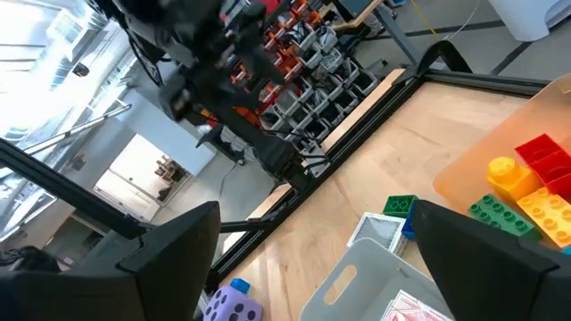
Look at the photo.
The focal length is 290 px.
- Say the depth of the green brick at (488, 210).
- 32.0 cm
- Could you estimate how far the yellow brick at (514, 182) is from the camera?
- 29.9 cm
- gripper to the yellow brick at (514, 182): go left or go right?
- right
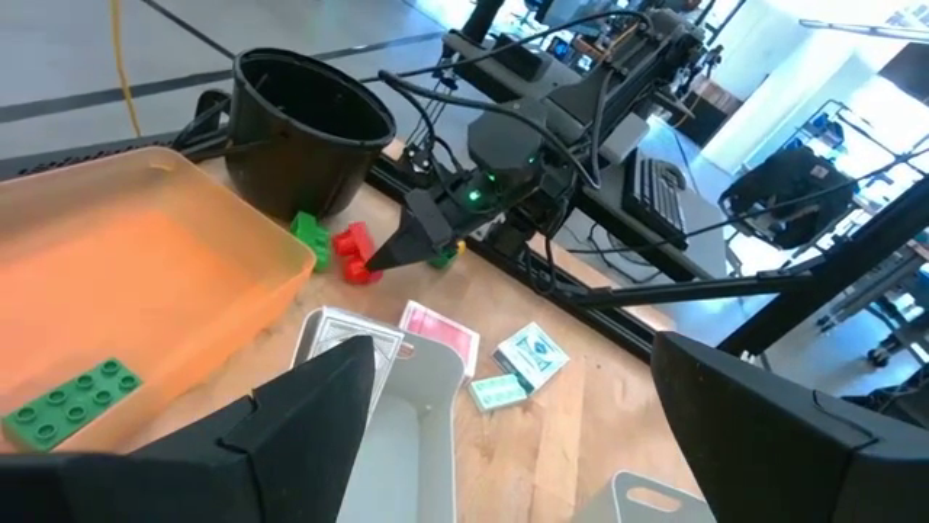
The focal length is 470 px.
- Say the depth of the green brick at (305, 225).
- 51.1 cm
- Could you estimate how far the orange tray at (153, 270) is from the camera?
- 40.9 cm
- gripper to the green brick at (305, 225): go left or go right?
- left
